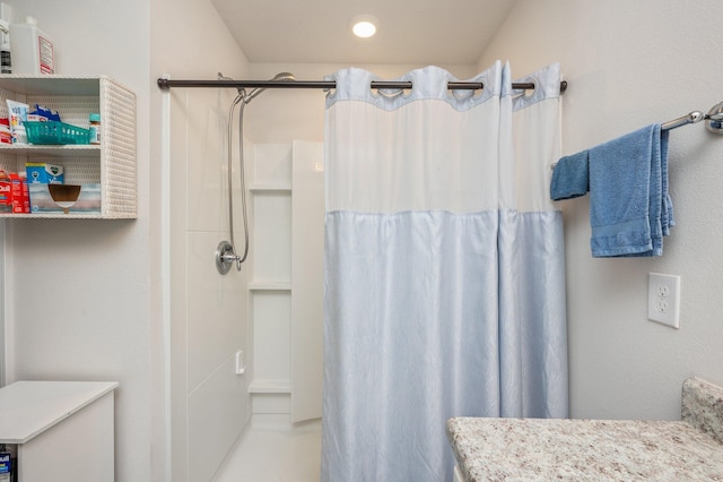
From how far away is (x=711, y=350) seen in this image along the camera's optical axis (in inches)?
28.6

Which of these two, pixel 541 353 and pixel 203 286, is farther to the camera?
pixel 203 286

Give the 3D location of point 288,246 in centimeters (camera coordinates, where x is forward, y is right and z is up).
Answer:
(218, -51, -4)

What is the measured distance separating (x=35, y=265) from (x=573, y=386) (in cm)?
209

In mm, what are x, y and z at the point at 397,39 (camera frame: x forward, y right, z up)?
(1933, 219, 1242)

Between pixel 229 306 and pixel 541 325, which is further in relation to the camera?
pixel 229 306

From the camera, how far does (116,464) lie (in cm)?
118

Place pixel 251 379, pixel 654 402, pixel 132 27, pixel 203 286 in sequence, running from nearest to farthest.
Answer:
pixel 654 402, pixel 132 27, pixel 203 286, pixel 251 379

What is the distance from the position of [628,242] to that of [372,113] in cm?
94

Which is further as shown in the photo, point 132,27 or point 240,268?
point 240,268

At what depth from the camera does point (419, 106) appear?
123cm

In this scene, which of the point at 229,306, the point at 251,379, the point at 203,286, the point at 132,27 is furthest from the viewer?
the point at 251,379

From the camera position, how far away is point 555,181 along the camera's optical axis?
1.15m

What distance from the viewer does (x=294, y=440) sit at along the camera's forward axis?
201cm

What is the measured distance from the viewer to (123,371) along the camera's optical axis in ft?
3.88

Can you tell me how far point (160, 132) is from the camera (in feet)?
4.10

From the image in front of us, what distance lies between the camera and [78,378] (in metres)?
1.18

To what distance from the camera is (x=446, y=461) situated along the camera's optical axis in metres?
1.22

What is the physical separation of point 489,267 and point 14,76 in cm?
173

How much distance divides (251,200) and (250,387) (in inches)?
49.9

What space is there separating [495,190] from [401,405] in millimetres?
916

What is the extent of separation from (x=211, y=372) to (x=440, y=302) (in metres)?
1.23

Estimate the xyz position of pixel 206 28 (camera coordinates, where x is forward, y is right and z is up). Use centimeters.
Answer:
(159, -79, 108)
